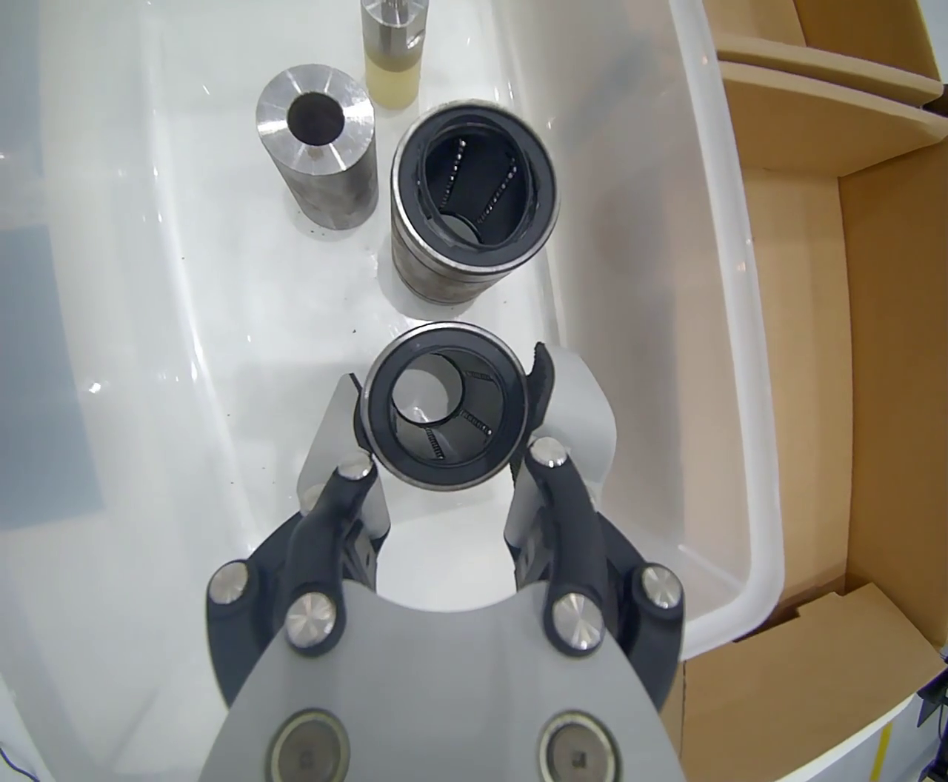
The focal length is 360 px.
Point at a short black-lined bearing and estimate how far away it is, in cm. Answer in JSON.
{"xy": [475, 199], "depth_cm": 14.3}
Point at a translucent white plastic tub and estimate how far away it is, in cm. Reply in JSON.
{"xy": [182, 324], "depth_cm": 15.6}
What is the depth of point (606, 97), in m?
0.118
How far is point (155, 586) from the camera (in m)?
0.158
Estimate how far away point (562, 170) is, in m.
0.158
